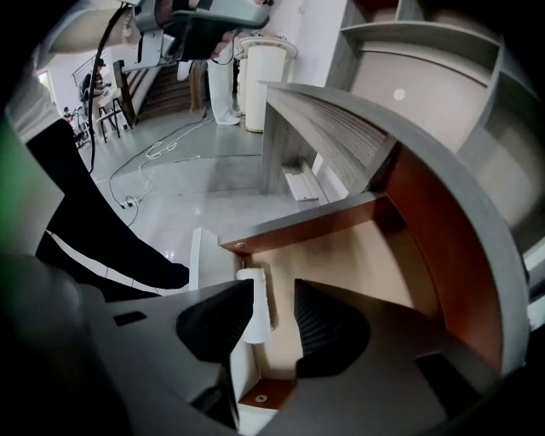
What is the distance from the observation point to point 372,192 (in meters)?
0.109

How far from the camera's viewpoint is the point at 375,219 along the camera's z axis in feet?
0.439

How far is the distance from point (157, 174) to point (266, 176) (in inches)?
29.89

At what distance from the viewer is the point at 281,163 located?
76.2 cm

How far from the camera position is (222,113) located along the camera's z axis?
103.2 centimetres

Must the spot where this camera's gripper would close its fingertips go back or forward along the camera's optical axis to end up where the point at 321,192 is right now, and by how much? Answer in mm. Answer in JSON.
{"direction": "forward", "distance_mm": 481}

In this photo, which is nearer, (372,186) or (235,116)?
(372,186)

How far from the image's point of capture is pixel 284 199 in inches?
37.54

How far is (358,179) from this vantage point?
11.4 centimetres

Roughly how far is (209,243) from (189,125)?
1624 mm

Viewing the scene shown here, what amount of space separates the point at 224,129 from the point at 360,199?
1.327 meters

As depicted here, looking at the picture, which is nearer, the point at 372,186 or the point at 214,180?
the point at 372,186

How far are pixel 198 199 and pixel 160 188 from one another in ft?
1.059

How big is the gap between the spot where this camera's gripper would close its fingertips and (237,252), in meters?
0.064

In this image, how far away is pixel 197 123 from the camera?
1098 millimetres

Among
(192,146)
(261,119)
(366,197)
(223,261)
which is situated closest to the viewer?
(366,197)

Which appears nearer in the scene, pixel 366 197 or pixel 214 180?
pixel 366 197

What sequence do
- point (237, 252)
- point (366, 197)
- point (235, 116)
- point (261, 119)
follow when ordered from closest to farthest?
1. point (366, 197)
2. point (237, 252)
3. point (261, 119)
4. point (235, 116)

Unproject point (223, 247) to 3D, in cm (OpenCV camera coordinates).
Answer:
(-5.7, 3.5, 13.7)

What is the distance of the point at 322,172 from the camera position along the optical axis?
789mm

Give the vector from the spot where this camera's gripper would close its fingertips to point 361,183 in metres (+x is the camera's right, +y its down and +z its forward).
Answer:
(0.093, -0.086, 0.005)

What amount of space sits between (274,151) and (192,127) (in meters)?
1.052

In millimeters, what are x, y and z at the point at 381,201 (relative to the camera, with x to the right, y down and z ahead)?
(108, -15, 107)

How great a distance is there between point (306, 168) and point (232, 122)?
1004 millimetres

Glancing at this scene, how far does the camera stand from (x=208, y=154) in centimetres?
72.7

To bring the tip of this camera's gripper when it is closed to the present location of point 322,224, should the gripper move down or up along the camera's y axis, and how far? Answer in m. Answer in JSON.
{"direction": "up", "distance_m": 0.045}

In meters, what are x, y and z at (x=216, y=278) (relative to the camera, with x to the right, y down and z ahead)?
(-0.057, 0.061, 0.113)
